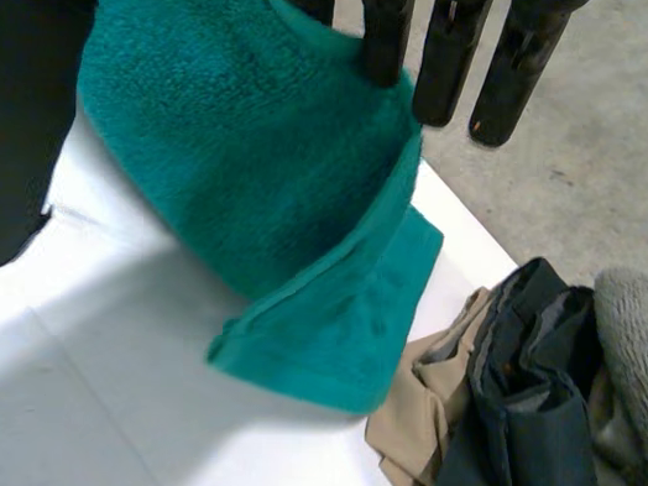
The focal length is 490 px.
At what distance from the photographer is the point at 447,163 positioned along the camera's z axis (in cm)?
64.1

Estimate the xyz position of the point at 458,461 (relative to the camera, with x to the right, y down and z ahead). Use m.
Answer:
(0.062, 0.102, 0.232)

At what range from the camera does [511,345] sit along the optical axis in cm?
30.8

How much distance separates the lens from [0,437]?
15.3 cm

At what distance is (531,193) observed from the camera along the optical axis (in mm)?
608

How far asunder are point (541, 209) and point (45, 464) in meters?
0.59

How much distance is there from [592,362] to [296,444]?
187 mm

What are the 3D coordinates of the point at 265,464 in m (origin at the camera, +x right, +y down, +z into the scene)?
(-0.026, 0.097, 0.213)

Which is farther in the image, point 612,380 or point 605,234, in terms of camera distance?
point 605,234

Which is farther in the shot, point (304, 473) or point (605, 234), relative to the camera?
point (605, 234)

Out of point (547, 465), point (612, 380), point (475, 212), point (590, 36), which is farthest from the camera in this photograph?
point (475, 212)

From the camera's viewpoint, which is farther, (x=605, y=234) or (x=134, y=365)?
(x=605, y=234)

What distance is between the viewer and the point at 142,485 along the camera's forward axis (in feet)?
0.57

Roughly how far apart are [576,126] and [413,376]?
0.42 meters

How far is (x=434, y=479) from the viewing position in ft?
0.82

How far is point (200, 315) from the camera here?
0.776ft

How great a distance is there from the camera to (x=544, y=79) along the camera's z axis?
0.56m

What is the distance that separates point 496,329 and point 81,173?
26.5 cm

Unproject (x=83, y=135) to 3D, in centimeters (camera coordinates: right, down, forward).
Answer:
(-13.1, -5.9, 25.6)

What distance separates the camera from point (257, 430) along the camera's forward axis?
220 millimetres

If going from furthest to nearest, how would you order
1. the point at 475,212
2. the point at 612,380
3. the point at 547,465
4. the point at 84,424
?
the point at 475,212 > the point at 612,380 > the point at 547,465 > the point at 84,424

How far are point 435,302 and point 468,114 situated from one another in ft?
1.00

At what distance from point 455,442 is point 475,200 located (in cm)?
44.5
